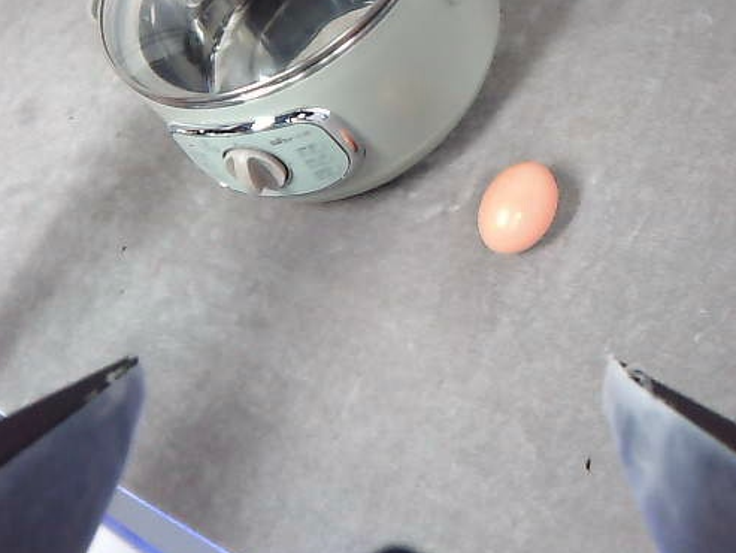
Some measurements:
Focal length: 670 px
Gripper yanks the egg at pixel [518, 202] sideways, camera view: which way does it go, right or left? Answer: left
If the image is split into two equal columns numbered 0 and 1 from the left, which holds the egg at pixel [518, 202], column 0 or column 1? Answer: column 1
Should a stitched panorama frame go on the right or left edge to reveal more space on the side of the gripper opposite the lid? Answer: right
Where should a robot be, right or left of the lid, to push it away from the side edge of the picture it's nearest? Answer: left
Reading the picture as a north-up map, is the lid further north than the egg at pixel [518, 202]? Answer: yes
